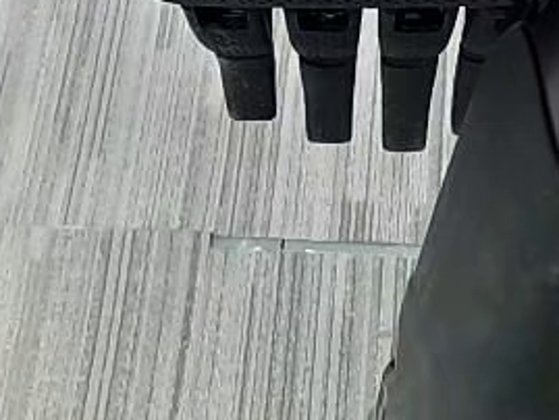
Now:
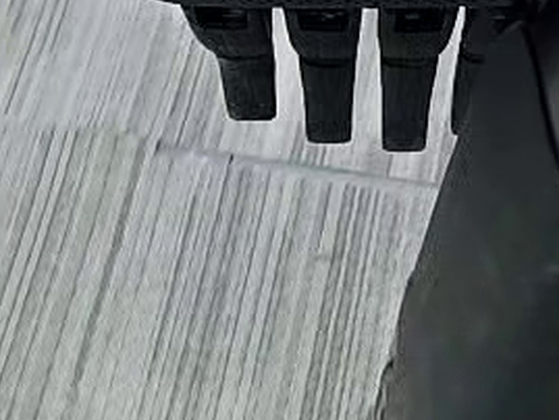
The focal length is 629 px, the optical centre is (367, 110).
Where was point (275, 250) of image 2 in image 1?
[337, 332]
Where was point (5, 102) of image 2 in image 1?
[62, 214]
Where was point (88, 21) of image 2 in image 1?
[130, 121]
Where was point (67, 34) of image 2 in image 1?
[112, 139]
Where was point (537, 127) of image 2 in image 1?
on the gripper
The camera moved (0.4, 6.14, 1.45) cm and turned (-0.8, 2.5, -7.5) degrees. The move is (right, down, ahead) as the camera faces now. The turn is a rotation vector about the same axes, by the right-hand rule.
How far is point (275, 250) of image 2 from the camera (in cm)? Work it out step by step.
In image 1: (337, 332)
Lens distortion: small
Corrected for the turn = (337, 332) rotated by (0.8, -2.5, 7.5) degrees = (282, 315)
Shift in y = 315 - 250 = 65 px
Pixels from centre = 315 - 110 = 205 px
Depth = (focal length * move down - pixels from centre * move ahead) / shift = (629 * 6.14 - 205 * 1.45) / 65 = (3862.06 - 297.25) / 65 = 3564.81 / 65 = 54.8 cm
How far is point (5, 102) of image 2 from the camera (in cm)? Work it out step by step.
In image 1: (62, 214)
Lens distortion: small
Corrected for the turn = (62, 214) rotated by (0.8, -2.5, 7.5) degrees = (17, 164)
Shift in y = 164 - 102 = 62 px
Pixels from centre = 164 - 110 = 54 px
Depth = (focal length * move down - pixels from centre * move ahead) / shift = (629 * 6.14 - 54 * 1.45) / 62 = (3862.06 - 78.3) / 62 = 3783.76 / 62 = 61.0 cm
